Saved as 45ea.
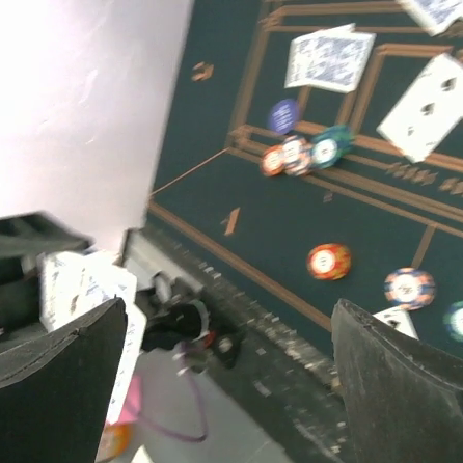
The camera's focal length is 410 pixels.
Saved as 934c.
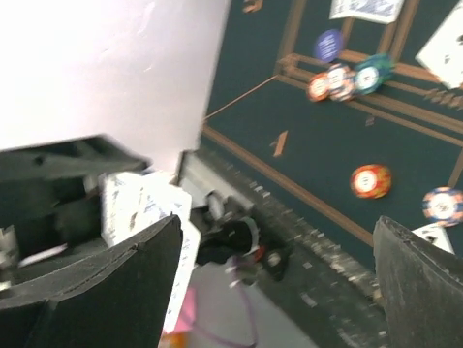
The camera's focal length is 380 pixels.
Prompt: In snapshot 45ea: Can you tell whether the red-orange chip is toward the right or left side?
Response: right

